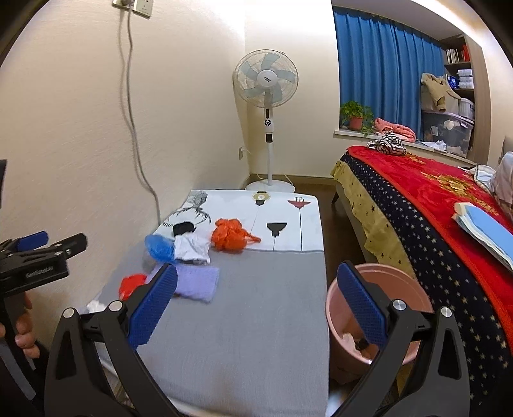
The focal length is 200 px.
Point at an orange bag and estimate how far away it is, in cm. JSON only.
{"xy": [231, 239], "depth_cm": 44.2}
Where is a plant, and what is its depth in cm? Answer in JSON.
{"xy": [356, 115], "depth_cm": 151.3}
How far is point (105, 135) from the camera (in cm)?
32.2
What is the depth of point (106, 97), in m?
0.292
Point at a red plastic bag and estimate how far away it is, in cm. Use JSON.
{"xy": [131, 283], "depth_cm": 32.1}
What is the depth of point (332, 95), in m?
1.330
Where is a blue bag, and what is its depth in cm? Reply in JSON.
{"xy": [159, 247], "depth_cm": 38.1}
